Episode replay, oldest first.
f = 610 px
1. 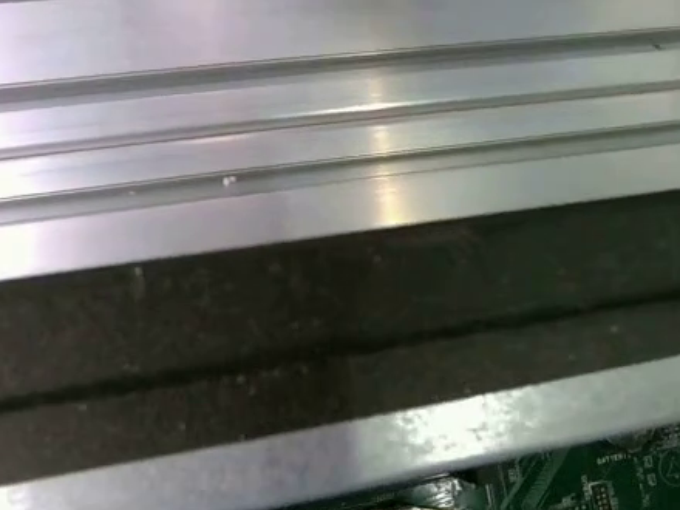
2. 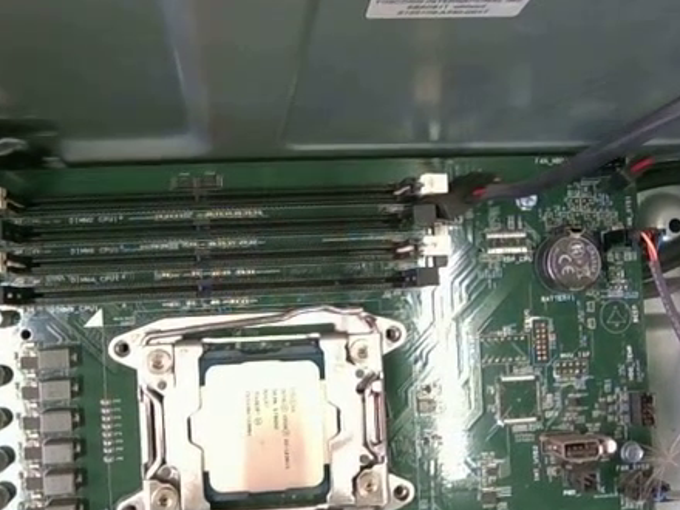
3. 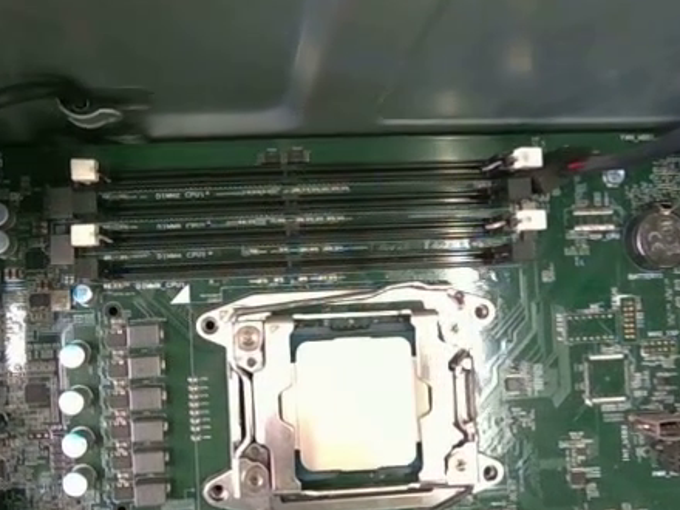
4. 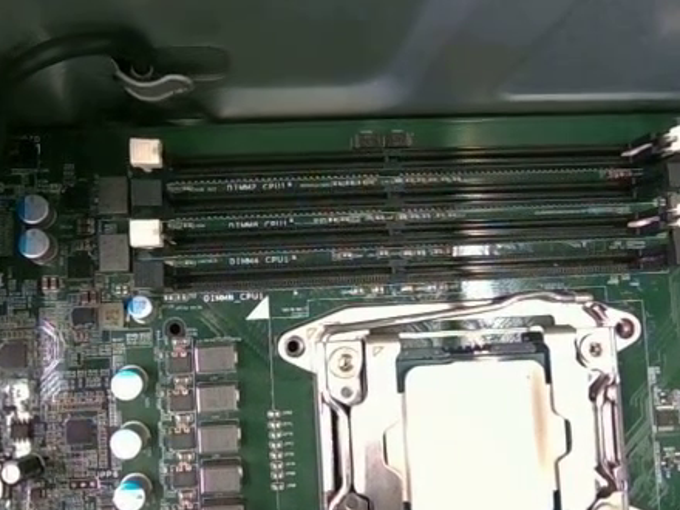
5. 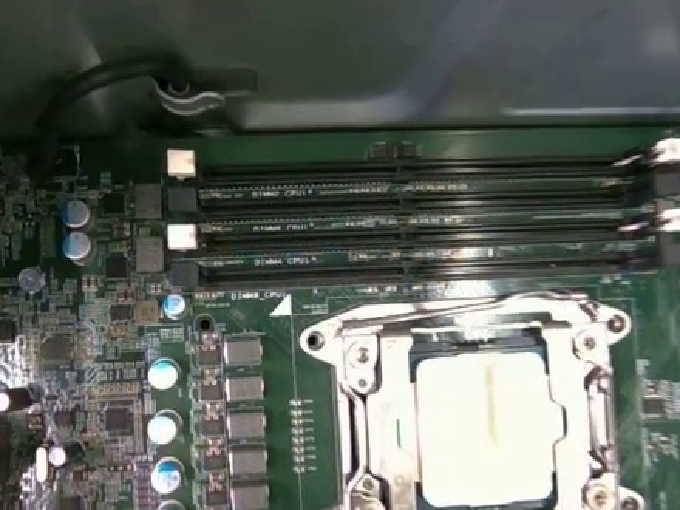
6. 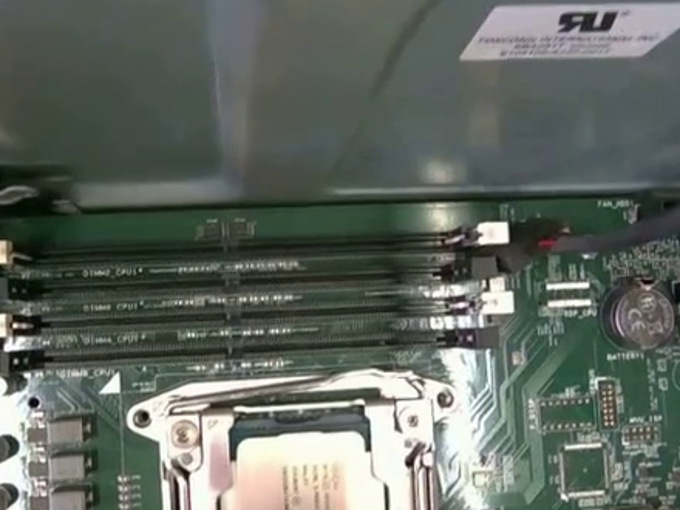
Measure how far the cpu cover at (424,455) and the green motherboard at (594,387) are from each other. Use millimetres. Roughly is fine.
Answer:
63mm
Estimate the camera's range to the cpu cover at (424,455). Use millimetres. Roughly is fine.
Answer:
186mm
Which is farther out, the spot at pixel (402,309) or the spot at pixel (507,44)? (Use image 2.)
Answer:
the spot at pixel (402,309)
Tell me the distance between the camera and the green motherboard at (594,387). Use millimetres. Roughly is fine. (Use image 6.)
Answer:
204mm
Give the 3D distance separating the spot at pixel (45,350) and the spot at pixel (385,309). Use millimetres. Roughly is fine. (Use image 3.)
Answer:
115mm
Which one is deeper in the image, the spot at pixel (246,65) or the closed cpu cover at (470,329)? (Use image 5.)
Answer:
the closed cpu cover at (470,329)
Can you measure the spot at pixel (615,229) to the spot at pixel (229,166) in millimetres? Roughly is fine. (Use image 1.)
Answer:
188mm
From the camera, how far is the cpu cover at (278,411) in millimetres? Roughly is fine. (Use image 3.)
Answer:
196mm
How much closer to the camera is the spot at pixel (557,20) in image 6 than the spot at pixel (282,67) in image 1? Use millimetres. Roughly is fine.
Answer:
143mm
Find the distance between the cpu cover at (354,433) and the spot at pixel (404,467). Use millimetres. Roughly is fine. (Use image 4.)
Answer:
16mm
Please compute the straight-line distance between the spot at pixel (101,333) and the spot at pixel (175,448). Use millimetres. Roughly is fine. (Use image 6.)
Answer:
41mm
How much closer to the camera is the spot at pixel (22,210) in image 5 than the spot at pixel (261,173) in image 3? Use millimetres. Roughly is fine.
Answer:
36mm
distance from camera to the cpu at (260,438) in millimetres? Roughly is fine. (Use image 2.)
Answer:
199mm
